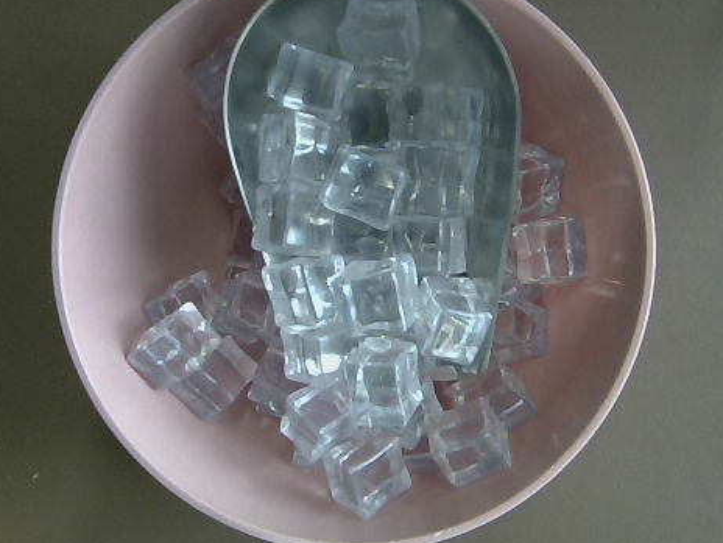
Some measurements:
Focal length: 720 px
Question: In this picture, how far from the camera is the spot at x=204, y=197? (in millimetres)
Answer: 314

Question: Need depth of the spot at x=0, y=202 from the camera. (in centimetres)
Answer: 34.7

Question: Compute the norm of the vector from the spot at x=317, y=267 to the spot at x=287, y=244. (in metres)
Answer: 0.013

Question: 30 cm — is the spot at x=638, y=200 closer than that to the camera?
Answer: Yep.

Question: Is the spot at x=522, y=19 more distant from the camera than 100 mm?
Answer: Yep.

